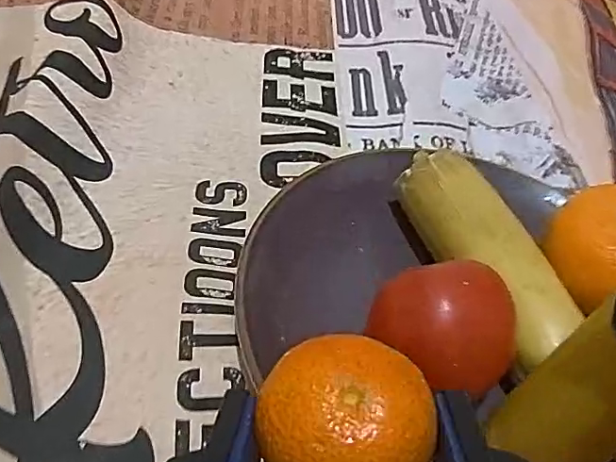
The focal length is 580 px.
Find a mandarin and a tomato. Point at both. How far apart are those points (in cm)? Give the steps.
Mandarin: pixel (343, 423), depth ≈ 10.1 cm
Tomato: pixel (444, 323), depth ≈ 16.7 cm
Difference across the image ≈ 3.0 cm
Depth difference = 16.7 - 10.1 = 6.6 cm
Straight-line distance = sqrt(difference across the image^2 + depth difference^2) = sqrt(3.0^2 + 6.6^2) = 7.2 cm
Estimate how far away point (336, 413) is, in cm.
10.2
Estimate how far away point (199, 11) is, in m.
0.333
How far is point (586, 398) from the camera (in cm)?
13.7
